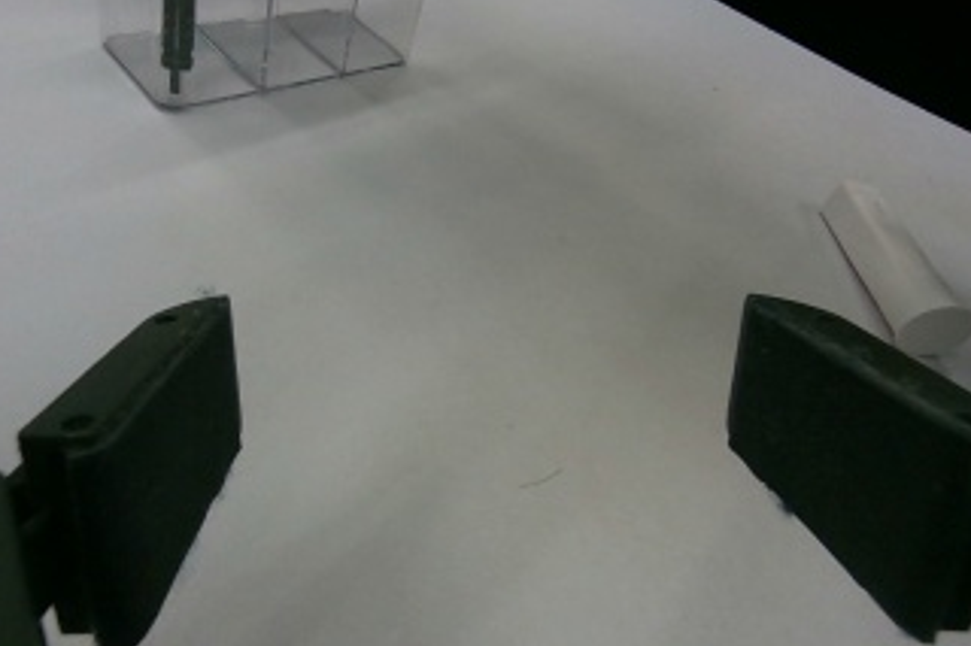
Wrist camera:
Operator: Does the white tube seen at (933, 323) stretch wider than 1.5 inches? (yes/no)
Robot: no
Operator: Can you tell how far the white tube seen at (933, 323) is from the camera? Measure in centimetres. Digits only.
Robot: 24.9
